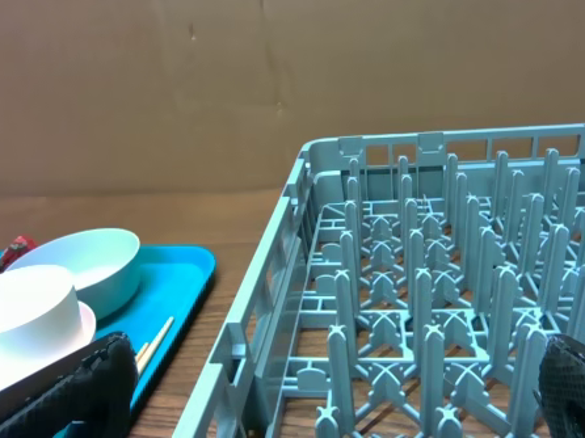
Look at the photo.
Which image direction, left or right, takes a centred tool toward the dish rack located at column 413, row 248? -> right
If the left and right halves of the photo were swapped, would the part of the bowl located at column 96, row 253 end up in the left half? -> no
